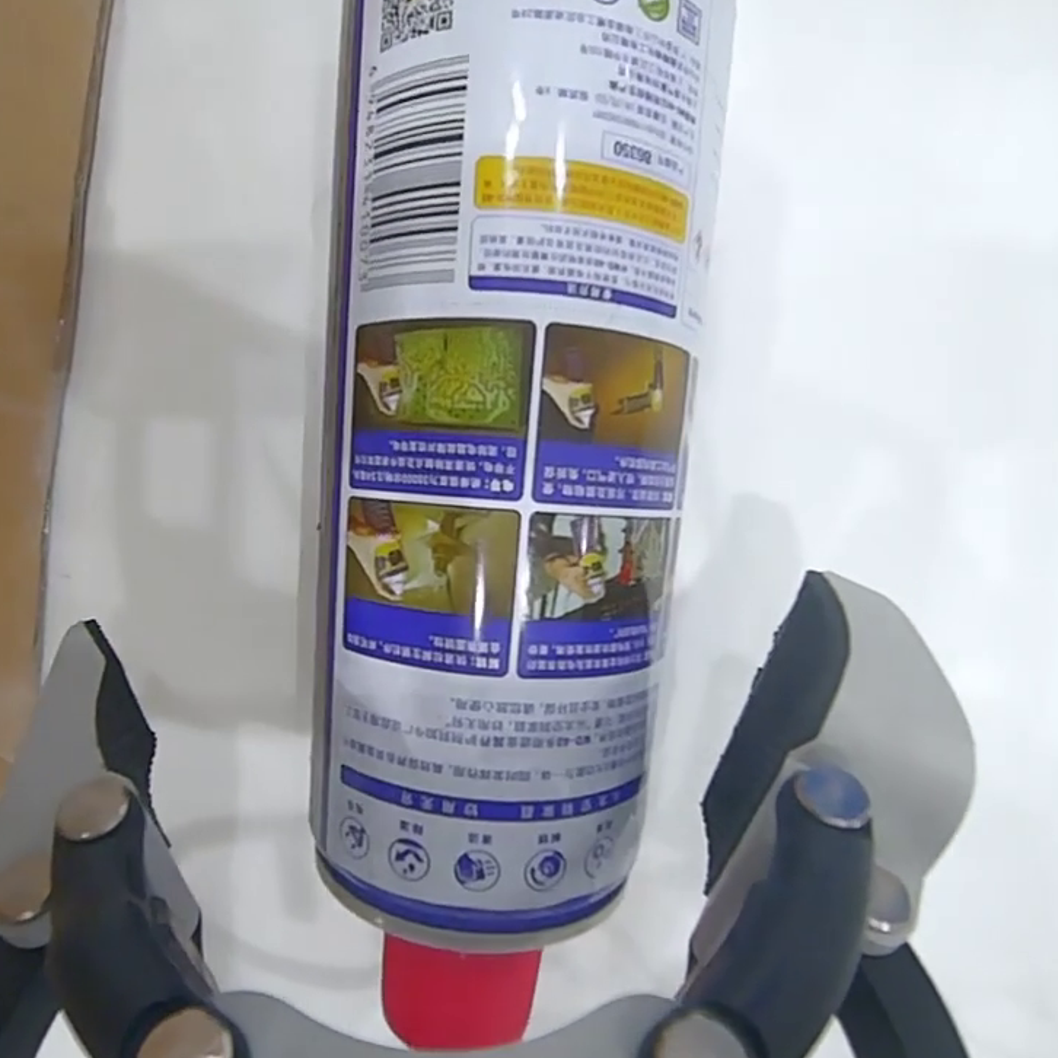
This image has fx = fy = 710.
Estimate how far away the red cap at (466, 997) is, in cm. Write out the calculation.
True span: about 3.1 cm
Opposite edges: (382, 990), (533, 1004)
Span in the image = sqrt((533 - 382)^2 + (1004 - 990)^2) = 152 px
Depth = focal length * true span / span in the image = 710 * 3.1 / 152 = 14.5 cm
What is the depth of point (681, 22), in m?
0.095
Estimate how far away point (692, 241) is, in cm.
10.5
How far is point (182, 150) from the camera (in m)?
0.173
